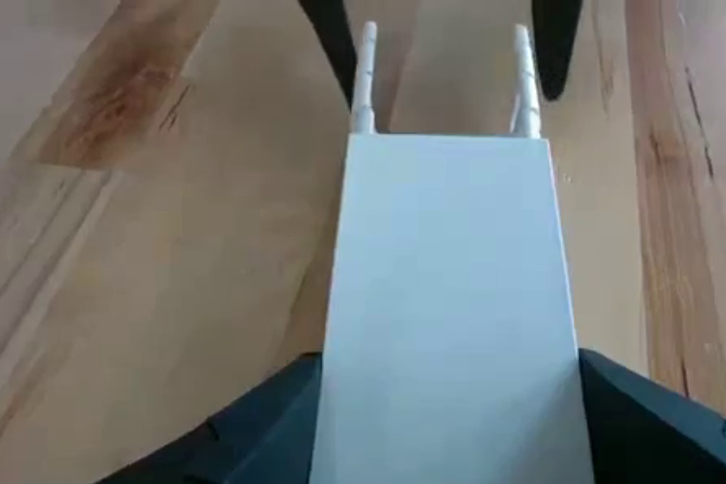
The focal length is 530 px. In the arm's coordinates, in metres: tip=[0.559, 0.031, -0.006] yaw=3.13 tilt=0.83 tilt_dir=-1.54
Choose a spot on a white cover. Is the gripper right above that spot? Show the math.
White cover: at (450, 295)
Going straight down, the gripper lands at: (467, 380)
Offset right in the picture ≈ -0.004 m
Offset up in the picture ≈ 0.012 m
Picture right, in the arm's axes = (cos(yaw), sin(yaw)) = (cos(3.13), sin(3.13)) = (-1.000, 0.012)
Picture up, in the arm's axes = (-sin(yaw), cos(yaw)) = (-0.012, -1.000)
Move = offset right * picture right + offset up * picture up = -0.004 * (-1.000, 0.012) + 0.012 * (-0.012, -1.000) = (0.004, -0.012) m
Goal = tip + move = (0.559, 0.031) + (0.004, -0.012) = (0.563, 0.019) m
Length of the move = sqrt(0.004^2 + (-0.012)^2) = 0.013 m
Lined up (within 0.02 m)? 0.013 < 0.02, so yes
